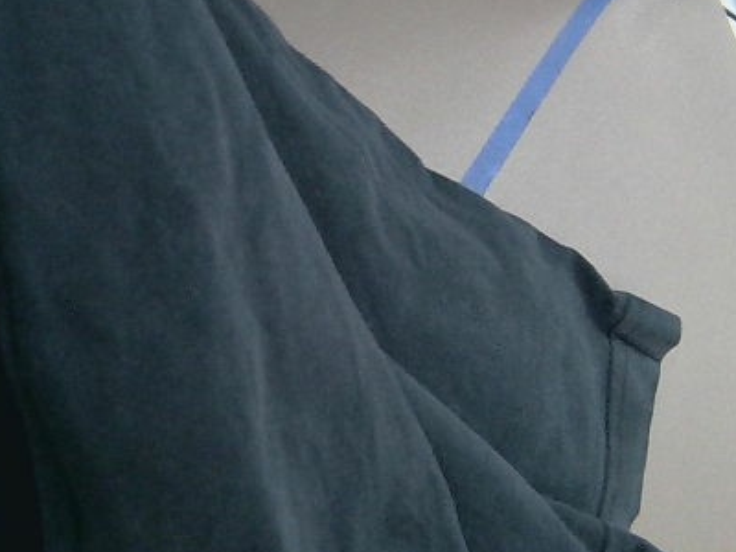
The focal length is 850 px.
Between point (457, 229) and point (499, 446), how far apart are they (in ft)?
0.230

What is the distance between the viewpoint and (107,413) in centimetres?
14.5

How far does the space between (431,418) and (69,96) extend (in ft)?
0.415

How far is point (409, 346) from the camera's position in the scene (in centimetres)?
25.2

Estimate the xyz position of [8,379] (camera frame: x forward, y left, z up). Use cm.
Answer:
(14.8, 6.4, -1.8)

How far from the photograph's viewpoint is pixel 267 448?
16.5 cm

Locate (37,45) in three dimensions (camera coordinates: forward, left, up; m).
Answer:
(0.144, 0.056, 0.039)

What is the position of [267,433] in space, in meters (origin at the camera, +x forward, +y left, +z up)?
(0.167, 0.020, -0.031)

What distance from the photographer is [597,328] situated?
1.029 ft

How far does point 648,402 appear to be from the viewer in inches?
12.41

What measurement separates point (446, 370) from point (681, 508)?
0.133 metres

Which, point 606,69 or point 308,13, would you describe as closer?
point 308,13

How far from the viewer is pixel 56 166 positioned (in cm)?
14.4

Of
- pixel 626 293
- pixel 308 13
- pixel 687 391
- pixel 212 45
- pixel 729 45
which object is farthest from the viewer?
pixel 729 45

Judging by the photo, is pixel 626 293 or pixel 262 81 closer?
pixel 262 81

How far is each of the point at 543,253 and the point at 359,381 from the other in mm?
129

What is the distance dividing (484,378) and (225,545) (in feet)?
0.429

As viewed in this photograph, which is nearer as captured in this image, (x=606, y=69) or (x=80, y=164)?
(x=80, y=164)

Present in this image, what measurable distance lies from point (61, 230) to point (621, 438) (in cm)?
22.2

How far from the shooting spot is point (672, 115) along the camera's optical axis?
1.277 feet

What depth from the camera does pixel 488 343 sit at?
27.2 cm

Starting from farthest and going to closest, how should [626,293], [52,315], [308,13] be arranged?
[626,293]
[308,13]
[52,315]

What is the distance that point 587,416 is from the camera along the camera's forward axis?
29.4 cm
